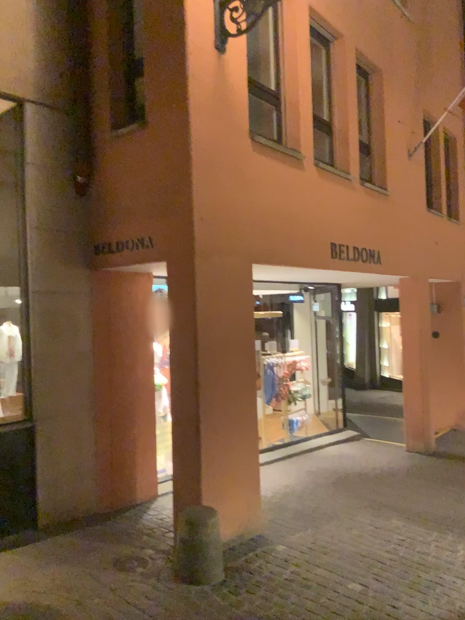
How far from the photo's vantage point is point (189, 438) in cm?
368

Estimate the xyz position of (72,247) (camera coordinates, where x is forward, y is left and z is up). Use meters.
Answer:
(4.32, 1.33, 0.47)

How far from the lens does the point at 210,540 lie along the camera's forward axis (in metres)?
3.28

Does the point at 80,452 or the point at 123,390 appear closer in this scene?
the point at 80,452

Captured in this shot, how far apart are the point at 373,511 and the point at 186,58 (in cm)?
405

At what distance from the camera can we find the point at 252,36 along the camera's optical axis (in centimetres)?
450

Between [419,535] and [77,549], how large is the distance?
2625 mm

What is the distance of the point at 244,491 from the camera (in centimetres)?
411

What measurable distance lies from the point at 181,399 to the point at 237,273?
1129 millimetres

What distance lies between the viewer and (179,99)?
12.3 feet

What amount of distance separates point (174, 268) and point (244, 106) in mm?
1614

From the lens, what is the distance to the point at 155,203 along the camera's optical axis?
3793 mm

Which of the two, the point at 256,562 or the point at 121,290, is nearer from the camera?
the point at 256,562

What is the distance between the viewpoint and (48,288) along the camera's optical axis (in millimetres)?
4184

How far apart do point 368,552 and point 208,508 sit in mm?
1285

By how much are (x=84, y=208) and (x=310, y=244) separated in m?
2.06

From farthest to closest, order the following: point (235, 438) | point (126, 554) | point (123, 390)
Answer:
point (123, 390) > point (235, 438) > point (126, 554)

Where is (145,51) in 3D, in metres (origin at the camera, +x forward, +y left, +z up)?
(3.81, 0.64, 1.86)

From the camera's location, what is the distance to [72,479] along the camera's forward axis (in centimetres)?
431

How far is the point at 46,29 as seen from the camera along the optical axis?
414 centimetres

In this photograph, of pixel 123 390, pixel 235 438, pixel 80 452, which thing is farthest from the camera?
pixel 123 390

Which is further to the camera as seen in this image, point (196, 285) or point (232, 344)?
point (232, 344)

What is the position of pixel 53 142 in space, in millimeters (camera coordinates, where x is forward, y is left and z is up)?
(4199, 1449, 1304)
